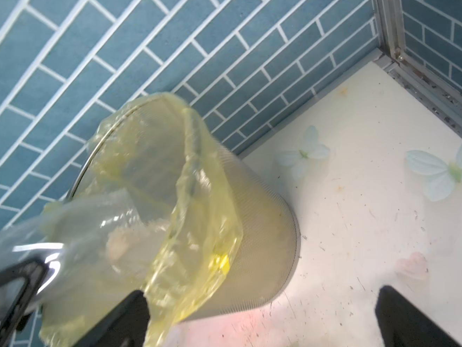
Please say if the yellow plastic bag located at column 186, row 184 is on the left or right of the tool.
left
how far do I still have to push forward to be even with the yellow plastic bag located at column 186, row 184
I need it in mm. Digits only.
101
